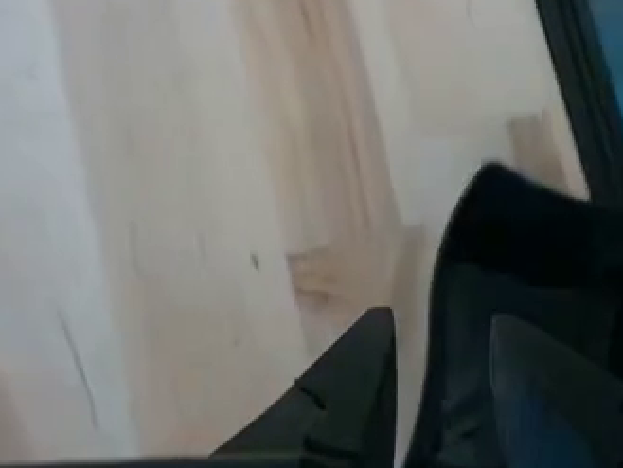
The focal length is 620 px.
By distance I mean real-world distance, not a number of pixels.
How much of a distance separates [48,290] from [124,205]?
0.085 feet

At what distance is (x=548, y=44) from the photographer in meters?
0.190

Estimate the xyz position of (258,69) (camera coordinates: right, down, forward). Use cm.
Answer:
(-1.4, -4.5, 16.9)

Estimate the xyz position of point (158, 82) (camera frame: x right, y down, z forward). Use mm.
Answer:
(-39, -39, 164)

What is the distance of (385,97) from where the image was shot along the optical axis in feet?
0.576

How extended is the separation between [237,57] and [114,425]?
0.319ft

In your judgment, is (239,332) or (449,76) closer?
(239,332)

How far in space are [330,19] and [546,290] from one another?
9.8 centimetres

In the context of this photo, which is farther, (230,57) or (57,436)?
(230,57)

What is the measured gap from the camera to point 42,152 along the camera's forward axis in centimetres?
15.6

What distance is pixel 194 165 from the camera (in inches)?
6.39

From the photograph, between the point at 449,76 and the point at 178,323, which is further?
the point at 449,76

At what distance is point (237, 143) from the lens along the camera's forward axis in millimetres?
165

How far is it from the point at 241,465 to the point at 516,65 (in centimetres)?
17.7

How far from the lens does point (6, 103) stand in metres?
0.156

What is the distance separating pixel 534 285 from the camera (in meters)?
0.166

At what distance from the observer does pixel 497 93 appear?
0.601ft

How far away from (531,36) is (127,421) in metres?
0.160

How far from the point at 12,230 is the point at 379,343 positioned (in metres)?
0.102

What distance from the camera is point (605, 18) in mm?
197

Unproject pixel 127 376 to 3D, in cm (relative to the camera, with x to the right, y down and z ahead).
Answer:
(-4.3, 3.4, 15.2)
